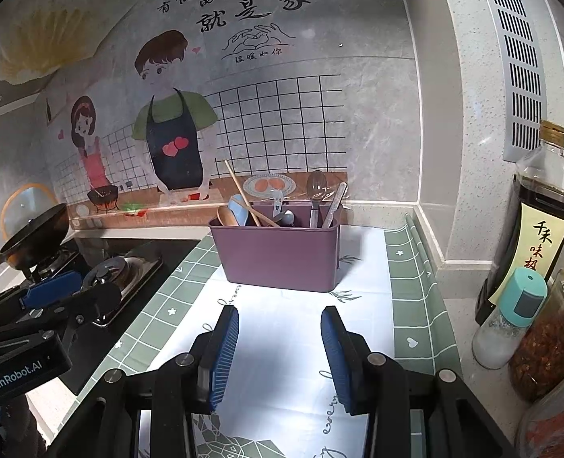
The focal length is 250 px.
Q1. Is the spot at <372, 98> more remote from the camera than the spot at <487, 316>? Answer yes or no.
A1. yes

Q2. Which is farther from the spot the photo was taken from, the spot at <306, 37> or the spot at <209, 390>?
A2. the spot at <306, 37>

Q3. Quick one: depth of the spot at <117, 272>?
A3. 41.0 cm

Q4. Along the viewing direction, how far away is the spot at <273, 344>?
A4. 28.3 cm

